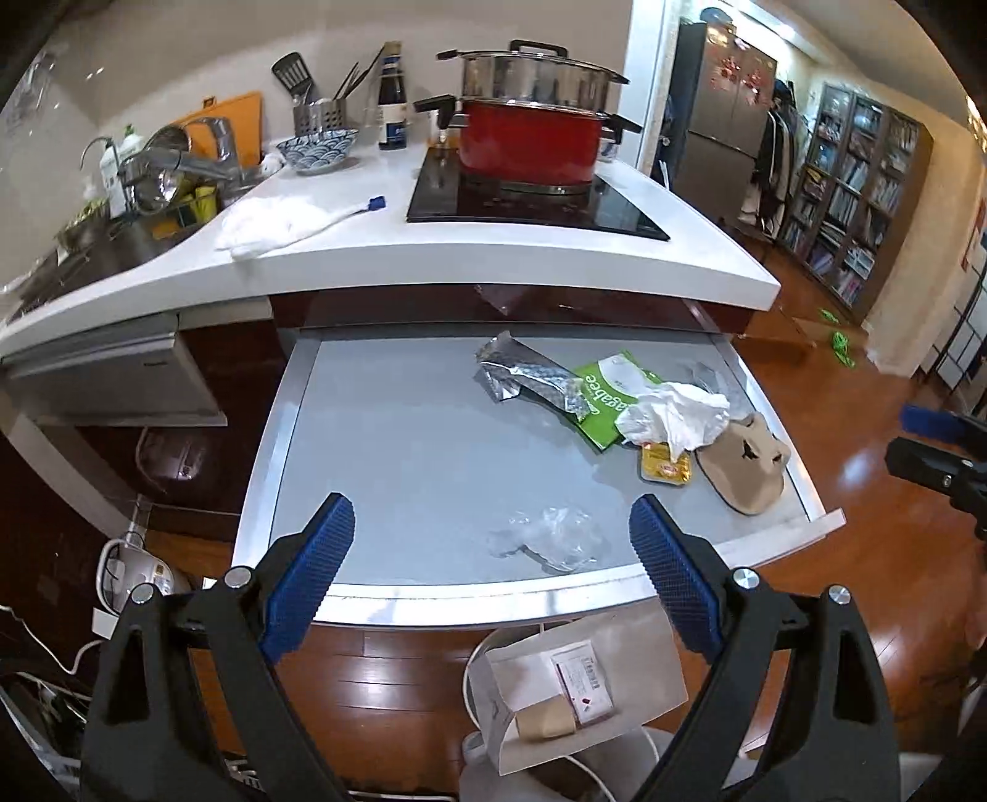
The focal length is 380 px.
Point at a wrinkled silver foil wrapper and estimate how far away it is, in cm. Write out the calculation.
Location: (512, 366)
Edges: (478, 350), (584, 418)
Size in the image = sqrt((584 - 478)^2 + (418 - 350)^2) = 126 px
Real size ≈ 11.7 cm
Distance from the camera = focal length * real size / size in the image = 380 * 11.7 / 126 = 35.3 cm
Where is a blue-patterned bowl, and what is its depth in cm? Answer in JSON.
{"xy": [309, 154], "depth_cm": 47.3}
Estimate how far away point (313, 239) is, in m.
0.322
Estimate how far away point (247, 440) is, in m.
0.502
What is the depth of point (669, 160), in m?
2.083
